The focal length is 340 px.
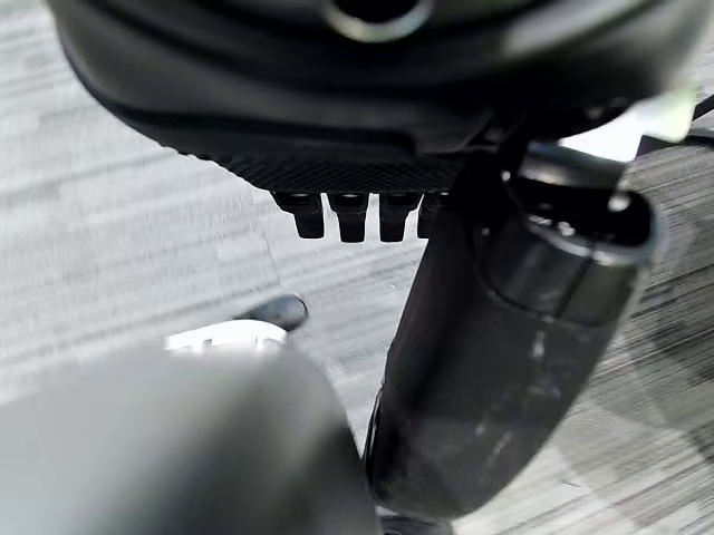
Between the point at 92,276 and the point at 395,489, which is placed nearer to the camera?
the point at 395,489

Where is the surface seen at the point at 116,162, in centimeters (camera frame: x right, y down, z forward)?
(-46.4, -21.6, 60.4)

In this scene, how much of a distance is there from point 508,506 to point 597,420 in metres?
0.244

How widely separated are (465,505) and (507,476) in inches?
0.63

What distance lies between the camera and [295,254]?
2.009 feet

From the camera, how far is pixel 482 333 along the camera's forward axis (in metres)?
0.053

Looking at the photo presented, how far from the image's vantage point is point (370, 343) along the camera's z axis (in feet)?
1.987

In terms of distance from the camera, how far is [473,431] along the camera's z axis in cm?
6.4

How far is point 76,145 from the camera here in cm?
60.0

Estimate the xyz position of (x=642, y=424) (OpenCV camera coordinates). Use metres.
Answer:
(0.542, 0.289, 0.690)

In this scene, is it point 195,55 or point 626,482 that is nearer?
point 195,55

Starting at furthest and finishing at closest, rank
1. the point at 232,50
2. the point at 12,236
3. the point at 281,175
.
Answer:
the point at 12,236 → the point at 281,175 → the point at 232,50

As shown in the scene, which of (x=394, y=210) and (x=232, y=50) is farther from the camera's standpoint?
(x=394, y=210)

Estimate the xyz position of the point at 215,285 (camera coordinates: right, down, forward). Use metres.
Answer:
(-0.277, 0.006, 0.588)

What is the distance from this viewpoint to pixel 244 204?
61.6 cm

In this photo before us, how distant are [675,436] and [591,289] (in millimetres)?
941

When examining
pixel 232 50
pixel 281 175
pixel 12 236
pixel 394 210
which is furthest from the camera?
pixel 12 236

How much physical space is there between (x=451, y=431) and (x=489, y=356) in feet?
0.070

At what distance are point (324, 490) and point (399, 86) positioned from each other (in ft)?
0.401

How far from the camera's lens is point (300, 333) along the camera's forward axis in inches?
23.31

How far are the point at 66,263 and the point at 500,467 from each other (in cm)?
73.4

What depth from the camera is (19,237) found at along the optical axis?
559 mm

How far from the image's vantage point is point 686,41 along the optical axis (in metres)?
0.044
